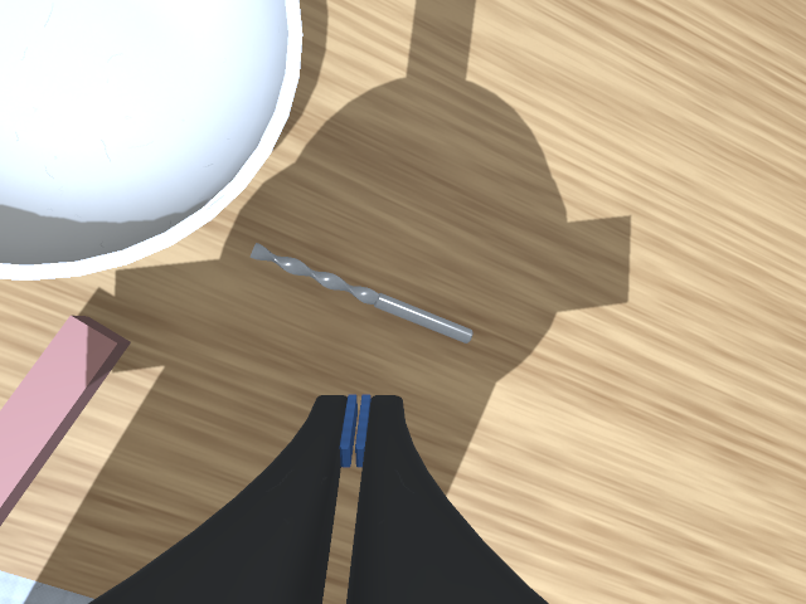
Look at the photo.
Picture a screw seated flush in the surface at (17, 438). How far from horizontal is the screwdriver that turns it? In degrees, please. 90°
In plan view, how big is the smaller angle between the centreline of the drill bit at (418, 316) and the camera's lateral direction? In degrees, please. 21°
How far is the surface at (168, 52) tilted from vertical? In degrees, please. 90°
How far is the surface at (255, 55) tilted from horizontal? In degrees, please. 46°
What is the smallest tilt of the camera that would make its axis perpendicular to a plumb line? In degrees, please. 79°
